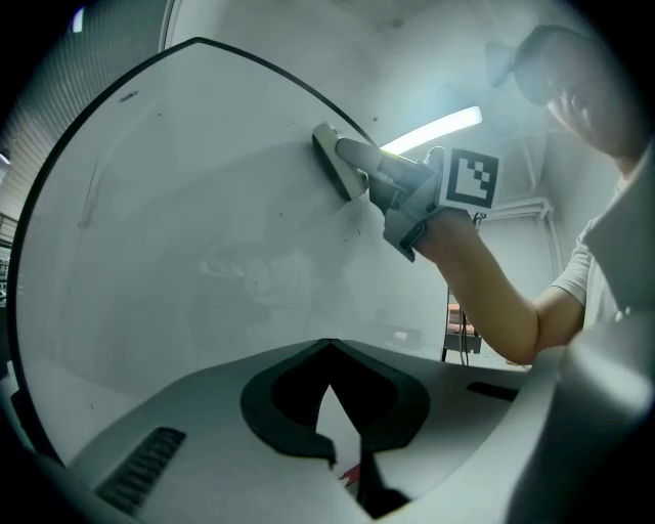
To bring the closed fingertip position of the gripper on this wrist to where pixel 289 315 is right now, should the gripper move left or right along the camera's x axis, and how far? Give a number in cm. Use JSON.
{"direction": "left", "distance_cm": 4.9}

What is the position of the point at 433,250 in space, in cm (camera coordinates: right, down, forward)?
(13.7, -1.6, 17.8)

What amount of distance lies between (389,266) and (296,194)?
0.718ft

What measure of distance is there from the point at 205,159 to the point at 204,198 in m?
0.04

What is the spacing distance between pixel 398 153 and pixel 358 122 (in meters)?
1.03

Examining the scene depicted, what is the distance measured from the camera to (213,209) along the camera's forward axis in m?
0.12

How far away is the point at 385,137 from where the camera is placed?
6.364 ft

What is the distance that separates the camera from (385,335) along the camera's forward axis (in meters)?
0.27

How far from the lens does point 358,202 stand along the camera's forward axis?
0.828ft

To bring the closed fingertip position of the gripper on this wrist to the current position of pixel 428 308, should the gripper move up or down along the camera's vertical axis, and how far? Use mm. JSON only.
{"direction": "down", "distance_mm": 101}

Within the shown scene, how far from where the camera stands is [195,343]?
98mm

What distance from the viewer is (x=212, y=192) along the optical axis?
118 millimetres

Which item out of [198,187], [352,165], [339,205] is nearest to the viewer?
[198,187]

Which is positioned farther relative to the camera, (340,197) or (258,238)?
(340,197)

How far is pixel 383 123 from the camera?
5.649 ft

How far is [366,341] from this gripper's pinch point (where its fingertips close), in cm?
15.2

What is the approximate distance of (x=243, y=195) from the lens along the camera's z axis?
5.37 inches

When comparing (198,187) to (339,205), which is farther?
(339,205)

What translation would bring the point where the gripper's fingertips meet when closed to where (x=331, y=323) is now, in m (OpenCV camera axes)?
(-0.004, 0.025, 0.079)

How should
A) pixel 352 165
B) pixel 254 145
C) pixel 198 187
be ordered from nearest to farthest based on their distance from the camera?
1. pixel 198 187
2. pixel 254 145
3. pixel 352 165

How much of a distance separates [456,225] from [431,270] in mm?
433

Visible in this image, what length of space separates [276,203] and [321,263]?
88mm

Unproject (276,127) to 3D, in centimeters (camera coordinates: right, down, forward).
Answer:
(-7.0, -18.4, 16.4)

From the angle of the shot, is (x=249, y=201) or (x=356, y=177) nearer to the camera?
(x=249, y=201)

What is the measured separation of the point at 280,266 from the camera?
156 mm

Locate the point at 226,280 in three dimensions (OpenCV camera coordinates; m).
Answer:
(-0.090, 0.016, 0.122)

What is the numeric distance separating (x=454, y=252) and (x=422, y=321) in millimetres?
344
